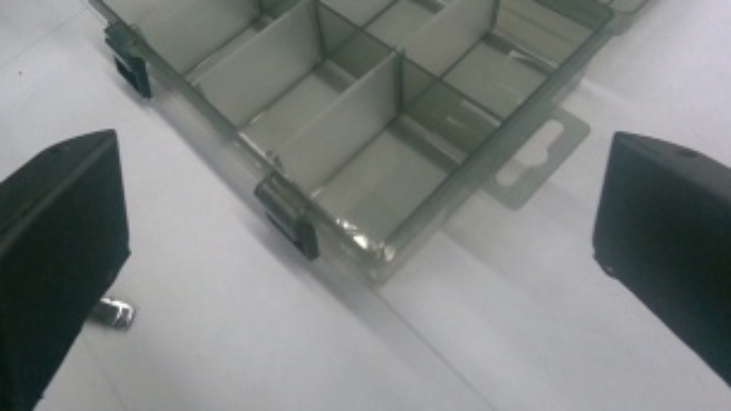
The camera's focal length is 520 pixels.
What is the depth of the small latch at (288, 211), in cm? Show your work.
Physical size ~ 2.8 cm
Edge pixels: (260, 183), (316, 239)
Apparent size = sqrt((316 - 260)**2 + (239 - 183)**2) = 79 px
Depth = focal length * physical size / apparent size = 520 * 2.8 / 79 = 18.4 cm
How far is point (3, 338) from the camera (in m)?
0.061
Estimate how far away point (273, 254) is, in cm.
20.6
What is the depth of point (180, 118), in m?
0.250
